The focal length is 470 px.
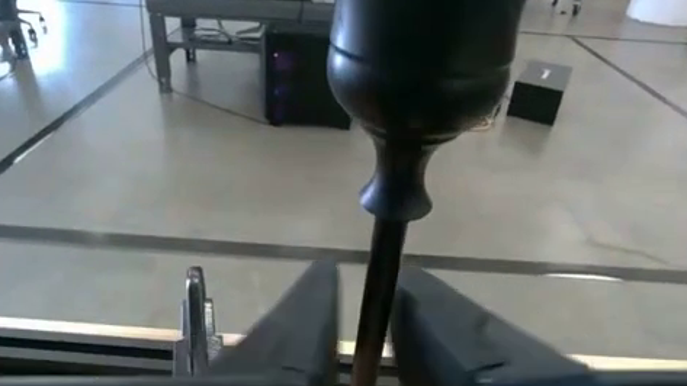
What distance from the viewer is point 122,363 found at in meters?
0.246

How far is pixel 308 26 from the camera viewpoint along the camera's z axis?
2.303 meters

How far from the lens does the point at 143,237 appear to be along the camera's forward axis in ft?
5.361

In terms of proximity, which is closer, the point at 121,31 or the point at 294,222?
the point at 294,222

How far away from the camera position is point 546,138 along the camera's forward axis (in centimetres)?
259.0

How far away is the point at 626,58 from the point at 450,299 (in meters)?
4.597

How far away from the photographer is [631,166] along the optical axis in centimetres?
236.7

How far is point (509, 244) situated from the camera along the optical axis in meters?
1.784

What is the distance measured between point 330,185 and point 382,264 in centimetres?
196.8

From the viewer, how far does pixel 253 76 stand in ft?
10.145

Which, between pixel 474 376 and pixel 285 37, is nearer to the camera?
pixel 474 376

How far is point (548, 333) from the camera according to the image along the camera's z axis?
142.8 centimetres

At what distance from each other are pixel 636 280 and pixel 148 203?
71.12 inches

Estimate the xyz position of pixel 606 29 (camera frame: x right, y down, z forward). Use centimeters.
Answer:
(254.8, -158.3, 465.0)

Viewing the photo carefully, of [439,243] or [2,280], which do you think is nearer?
[2,280]

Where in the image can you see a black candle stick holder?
(423,42)

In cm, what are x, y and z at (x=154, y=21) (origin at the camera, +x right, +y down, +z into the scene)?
(-106.0, -96.5, 261.2)

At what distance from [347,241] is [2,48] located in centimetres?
300.3
